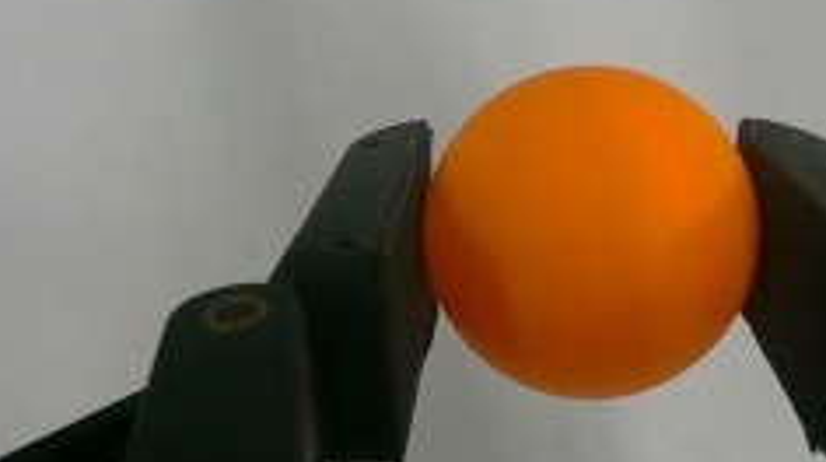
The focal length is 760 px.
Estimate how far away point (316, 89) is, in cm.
22.1
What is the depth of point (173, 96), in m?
0.22
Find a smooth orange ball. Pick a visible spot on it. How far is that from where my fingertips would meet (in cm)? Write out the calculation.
Where the fingertips would meet: pixel (591, 243), depth: about 11.2 cm
Smooth orange ball: pixel (589, 215), depth: about 8.8 cm
Ahead = object depth - fingertip depth = 8.8 - 11.2 = -2.4 cm
Right of the fingertips: about -0.2 cm
Down from the fingertips: about -0.5 cm
Straight-line distance = sqrt(ahead^2 + right^2 + down^2) = sqrt((-2.4)^2 + (-0.2)^2 + (-0.5)^2) = 2.5 cm
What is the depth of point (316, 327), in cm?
7.8
